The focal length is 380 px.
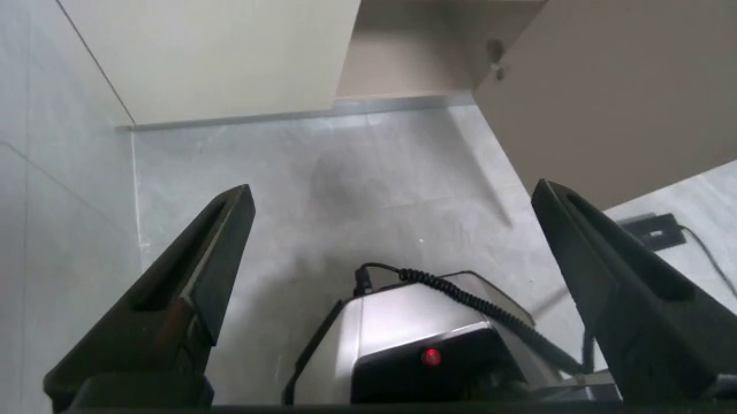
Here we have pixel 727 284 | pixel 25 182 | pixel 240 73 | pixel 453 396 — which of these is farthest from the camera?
pixel 727 284

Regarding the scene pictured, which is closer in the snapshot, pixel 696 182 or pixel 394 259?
pixel 394 259

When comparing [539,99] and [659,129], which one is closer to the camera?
[659,129]

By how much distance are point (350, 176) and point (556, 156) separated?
467 millimetres

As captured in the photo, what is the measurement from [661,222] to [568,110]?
62.9 centimetres

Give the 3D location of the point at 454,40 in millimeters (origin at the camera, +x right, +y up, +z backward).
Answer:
(246, 460, -1006)

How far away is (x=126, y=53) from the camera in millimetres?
565

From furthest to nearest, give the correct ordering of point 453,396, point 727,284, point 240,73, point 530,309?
point 727,284 > point 530,309 > point 240,73 > point 453,396

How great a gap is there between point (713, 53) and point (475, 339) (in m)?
0.541

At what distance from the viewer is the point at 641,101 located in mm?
616

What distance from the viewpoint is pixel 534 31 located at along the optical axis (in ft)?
2.489

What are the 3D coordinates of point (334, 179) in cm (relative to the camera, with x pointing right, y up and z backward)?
(-6.9, 7.7, -92.0)

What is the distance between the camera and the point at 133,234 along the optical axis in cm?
72.7

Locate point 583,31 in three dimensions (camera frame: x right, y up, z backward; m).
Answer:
(0.397, 0.324, -0.668)

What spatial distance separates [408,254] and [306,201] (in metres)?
0.272

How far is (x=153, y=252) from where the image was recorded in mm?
748

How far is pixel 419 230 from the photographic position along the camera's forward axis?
0.935 meters

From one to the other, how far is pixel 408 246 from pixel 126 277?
0.581 metres

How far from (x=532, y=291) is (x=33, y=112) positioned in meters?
1.032

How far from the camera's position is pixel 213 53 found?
1.987ft

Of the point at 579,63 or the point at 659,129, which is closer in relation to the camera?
the point at 659,129

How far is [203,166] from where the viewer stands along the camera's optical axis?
0.846 metres

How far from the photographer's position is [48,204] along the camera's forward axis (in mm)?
470
